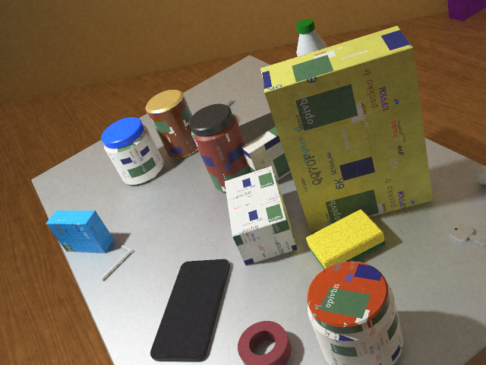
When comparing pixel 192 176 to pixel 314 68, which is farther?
pixel 192 176

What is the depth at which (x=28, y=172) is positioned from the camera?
292.2 centimetres

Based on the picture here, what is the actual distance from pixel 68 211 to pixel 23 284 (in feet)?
4.94

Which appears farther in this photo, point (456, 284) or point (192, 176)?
point (192, 176)

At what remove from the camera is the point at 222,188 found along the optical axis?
2.885 ft

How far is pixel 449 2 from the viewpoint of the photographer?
270.8cm

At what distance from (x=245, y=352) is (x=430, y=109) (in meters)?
1.87

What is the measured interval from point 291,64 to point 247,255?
26.4 cm

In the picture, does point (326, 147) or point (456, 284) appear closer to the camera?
point (456, 284)

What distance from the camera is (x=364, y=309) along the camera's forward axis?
52.3cm

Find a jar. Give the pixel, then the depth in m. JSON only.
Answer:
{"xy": [219, 143], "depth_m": 0.820}

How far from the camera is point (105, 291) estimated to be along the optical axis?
0.80 metres

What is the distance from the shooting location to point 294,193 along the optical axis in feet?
2.74

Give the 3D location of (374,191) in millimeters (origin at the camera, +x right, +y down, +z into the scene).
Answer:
(176, 12, 718)

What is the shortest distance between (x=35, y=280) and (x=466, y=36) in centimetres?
224.7

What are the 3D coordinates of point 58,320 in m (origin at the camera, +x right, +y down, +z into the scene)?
(-0.677, 0.505, 1.969)

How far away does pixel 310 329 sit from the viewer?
637 mm

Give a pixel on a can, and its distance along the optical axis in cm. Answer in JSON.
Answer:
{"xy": [172, 122], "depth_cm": 96.2}

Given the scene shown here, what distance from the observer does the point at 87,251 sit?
88.0 cm
